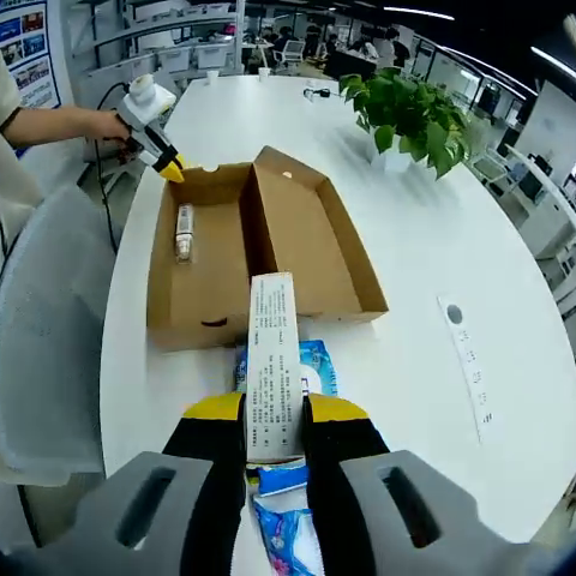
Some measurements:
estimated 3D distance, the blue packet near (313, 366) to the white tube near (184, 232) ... 0.286 m
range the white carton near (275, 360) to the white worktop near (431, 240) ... 0.513 m
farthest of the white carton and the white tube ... the white tube
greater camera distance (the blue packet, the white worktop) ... the white worktop
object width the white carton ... 0.026 m
